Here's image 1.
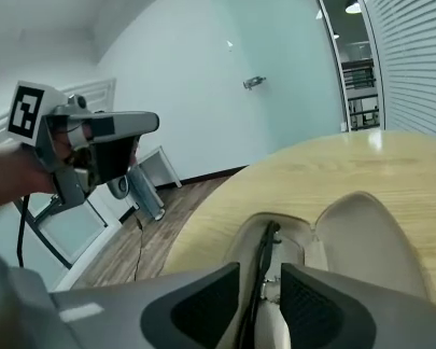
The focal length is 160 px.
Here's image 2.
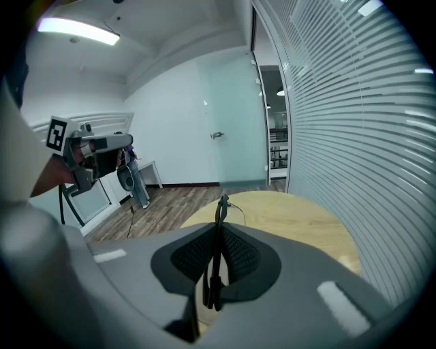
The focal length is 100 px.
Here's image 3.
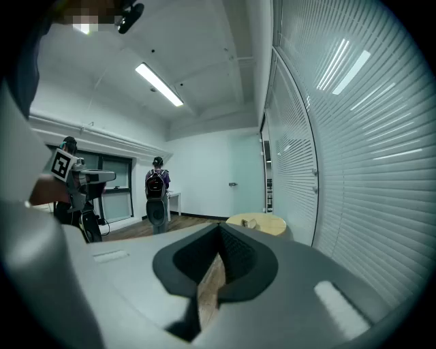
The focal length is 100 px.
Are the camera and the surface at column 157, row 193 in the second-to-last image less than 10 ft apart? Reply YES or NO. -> YES
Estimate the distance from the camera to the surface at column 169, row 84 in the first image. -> About 6.3 ft
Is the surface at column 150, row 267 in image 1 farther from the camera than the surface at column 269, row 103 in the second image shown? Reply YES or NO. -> NO
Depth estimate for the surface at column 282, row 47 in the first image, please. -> About 3.9 ft
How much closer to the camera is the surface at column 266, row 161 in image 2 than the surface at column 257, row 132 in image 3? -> 2.6 ft
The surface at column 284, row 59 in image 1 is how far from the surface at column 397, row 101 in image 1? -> About 3.9 ft
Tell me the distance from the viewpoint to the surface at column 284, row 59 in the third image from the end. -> About 4.1 ft
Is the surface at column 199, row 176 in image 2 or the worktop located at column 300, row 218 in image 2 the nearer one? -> The worktop located at column 300, row 218 in image 2
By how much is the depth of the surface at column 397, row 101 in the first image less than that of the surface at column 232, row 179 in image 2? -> 5.2 ft
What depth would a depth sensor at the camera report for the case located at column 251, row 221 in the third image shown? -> About 3.1 ft
